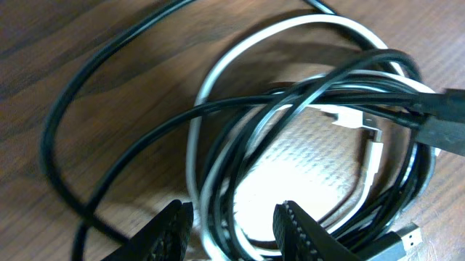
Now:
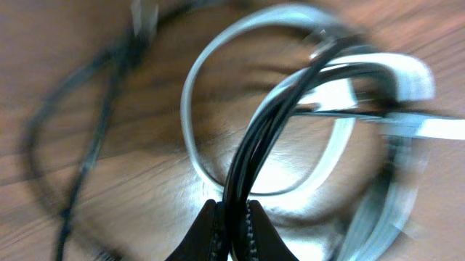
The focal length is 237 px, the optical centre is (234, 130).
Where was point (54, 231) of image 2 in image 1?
out of view
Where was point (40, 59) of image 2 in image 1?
out of view
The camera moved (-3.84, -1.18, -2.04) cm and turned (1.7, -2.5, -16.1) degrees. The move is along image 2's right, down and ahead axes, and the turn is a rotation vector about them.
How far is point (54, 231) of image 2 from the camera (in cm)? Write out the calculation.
In image 1: out of view, so can't triangulate
Depth by eye ≈ 12.3 cm
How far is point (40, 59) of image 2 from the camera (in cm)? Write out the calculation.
In image 1: out of view, so can't triangulate
Depth by eye ≈ 10.6 cm
